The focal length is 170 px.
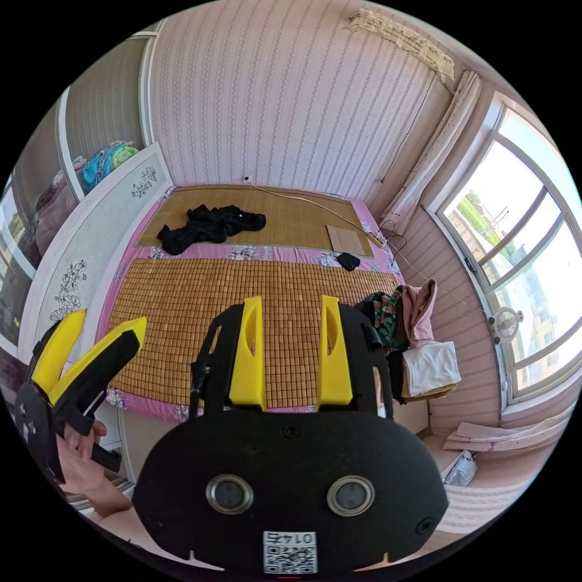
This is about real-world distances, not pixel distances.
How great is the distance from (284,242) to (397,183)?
1.64 m

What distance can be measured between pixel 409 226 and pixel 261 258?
179.6 cm

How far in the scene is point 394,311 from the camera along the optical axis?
0.81 metres

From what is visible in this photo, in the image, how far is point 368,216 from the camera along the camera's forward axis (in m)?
1.61

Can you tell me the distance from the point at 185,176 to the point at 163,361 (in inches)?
70.11

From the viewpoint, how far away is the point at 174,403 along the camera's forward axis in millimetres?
590

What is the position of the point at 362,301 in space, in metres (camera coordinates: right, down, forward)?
(0.453, 0.027, 1.008)

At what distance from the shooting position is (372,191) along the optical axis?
1.64 meters

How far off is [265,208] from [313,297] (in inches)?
35.92

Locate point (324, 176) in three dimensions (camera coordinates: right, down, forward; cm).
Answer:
(35.8, -127.1, 150.8)

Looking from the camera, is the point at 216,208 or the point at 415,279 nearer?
the point at 216,208

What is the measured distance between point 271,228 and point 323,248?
419 mm

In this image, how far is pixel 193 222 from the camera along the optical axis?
1.04 metres

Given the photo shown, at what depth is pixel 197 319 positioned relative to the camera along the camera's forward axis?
0.80 m

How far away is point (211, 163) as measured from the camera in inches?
49.74

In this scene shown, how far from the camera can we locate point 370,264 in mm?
1236

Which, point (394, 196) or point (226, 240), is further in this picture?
point (394, 196)

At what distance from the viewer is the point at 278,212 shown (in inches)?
52.91

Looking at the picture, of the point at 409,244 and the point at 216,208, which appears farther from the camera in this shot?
the point at 409,244

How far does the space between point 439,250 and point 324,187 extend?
1389 millimetres

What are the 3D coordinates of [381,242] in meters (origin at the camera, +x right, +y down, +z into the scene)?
(0.822, -0.495, 1.371)
